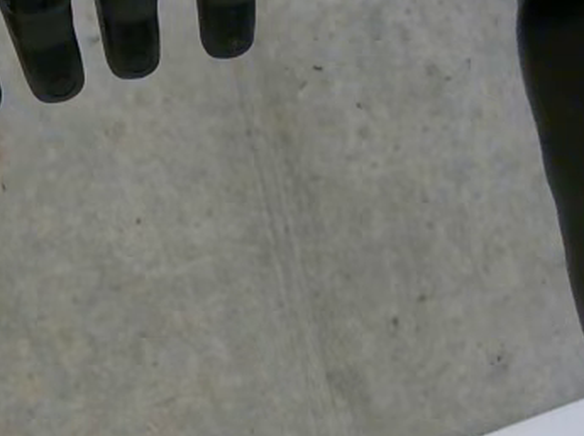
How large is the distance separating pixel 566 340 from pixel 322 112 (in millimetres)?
388

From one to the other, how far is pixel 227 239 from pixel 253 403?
16.7 centimetres

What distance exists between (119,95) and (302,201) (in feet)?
0.671

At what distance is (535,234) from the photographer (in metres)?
0.767

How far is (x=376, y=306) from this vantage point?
2.296 feet

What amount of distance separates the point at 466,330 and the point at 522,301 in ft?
0.255

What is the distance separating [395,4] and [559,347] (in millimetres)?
425

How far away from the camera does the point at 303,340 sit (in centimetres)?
67.2

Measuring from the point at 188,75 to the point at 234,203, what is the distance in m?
0.130

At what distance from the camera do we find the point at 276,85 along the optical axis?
0.678m

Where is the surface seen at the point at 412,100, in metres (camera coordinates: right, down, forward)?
(0.126, -0.122, 0.726)

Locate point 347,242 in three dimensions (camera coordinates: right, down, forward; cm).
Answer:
(5.7, 2.6, 69.4)

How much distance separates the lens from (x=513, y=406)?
74.7cm

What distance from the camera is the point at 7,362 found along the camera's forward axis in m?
0.581

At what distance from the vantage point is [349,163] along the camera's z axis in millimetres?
699

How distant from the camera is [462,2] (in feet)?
2.463

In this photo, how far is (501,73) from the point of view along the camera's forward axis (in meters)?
0.762

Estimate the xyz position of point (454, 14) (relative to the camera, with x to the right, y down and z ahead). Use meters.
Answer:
(0.173, -0.216, 0.747)
